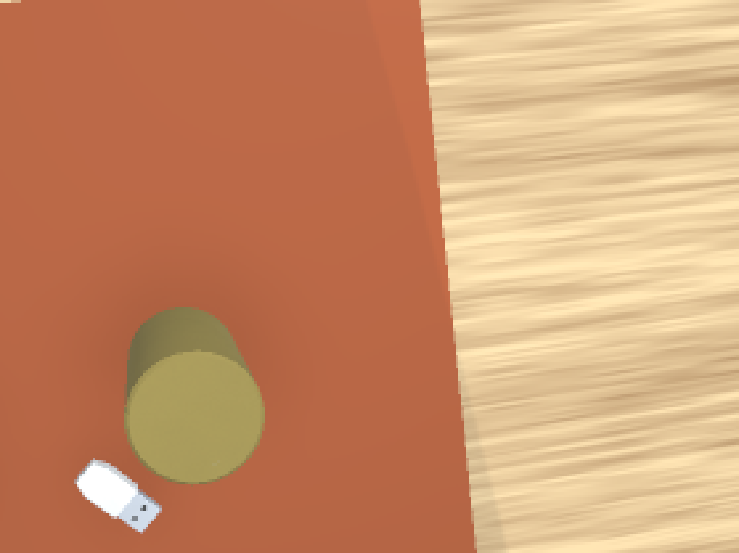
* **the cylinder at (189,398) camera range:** 9.6 inches.
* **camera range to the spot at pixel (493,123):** 13.4 inches.
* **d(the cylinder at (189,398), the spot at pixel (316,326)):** 3.7 inches.
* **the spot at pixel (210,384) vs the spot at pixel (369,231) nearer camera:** The spot at pixel (210,384).
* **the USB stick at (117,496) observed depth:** 12.2 inches.
